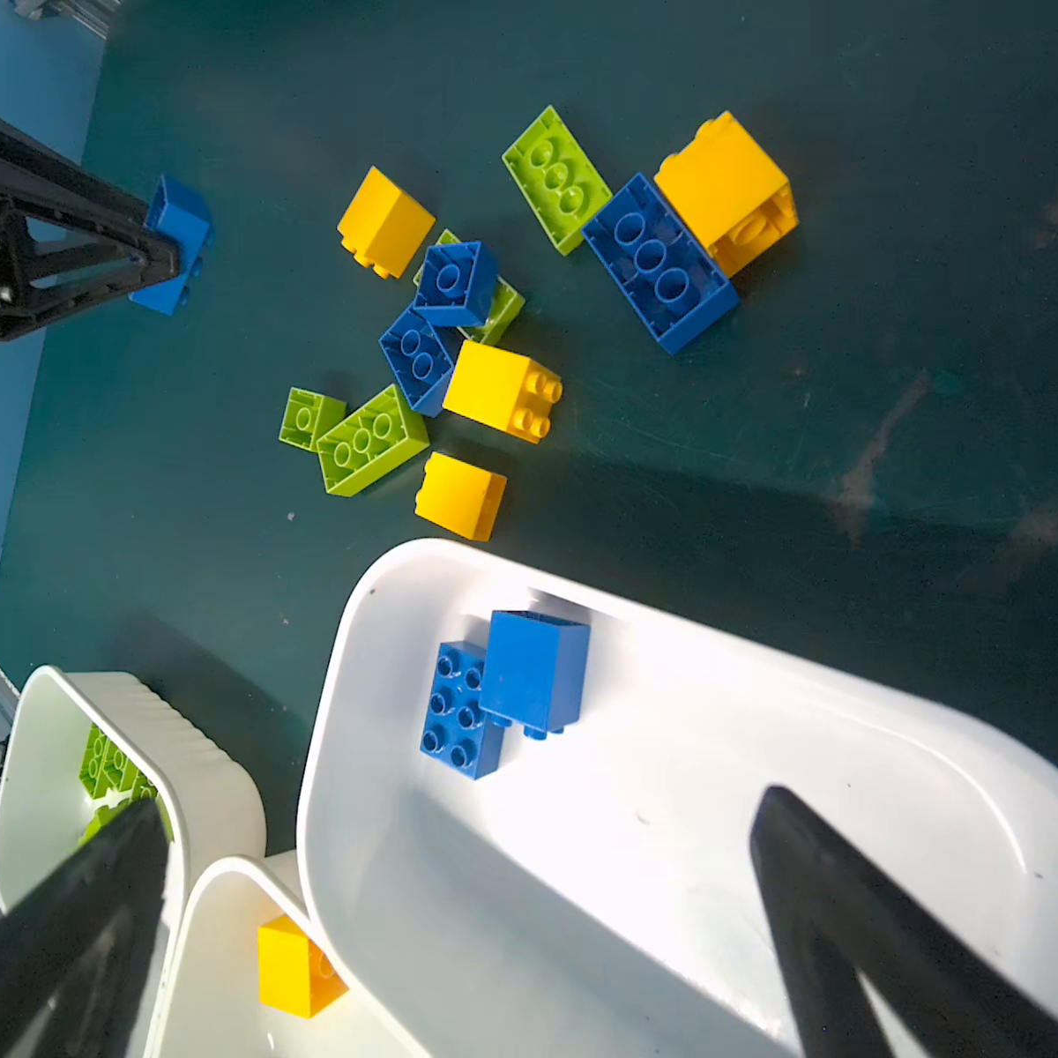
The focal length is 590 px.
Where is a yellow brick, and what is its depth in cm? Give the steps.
Location: (720, 182)
Edge pixels: (690, 144), (771, 245)
Size in pixels = √((771 - 690)² + (245 - 144)²) = 129 px
Physical size ≈ 4.7 cm
Distance from the camera = focal length × physical size / size in pixels = 590 × 4.7 / 129 = 21.5 cm
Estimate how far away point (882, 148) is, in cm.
21.5
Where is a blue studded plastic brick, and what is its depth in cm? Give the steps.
Location: (674, 284)
Edge pixels: (607, 202), (706, 327)
Size in pixels = √((706 - 607)² + (327 - 202)²) = 159 px
Physical size ≈ 6.9 cm
Distance from the camera = focal length × physical size / size in pixels = 590 × 6.9 / 159 = 25.6 cm
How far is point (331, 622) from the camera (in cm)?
35.3
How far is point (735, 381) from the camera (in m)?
0.235
